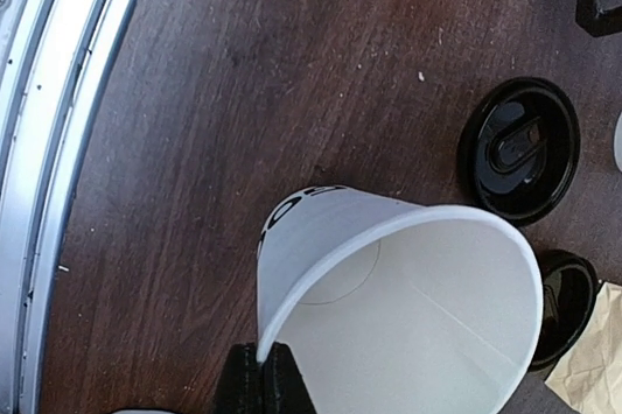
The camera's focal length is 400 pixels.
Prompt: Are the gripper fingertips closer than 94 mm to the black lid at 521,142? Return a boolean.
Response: False

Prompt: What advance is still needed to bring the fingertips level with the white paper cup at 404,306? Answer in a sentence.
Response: Along the gripper's pointing direction, the white paper cup at 404,306 lies ahead of the fingertips by 2 in.

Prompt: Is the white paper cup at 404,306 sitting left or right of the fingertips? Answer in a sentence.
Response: To line up with the white paper cup at 404,306, the gripper must shift right.

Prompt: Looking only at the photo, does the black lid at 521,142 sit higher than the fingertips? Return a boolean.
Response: True.

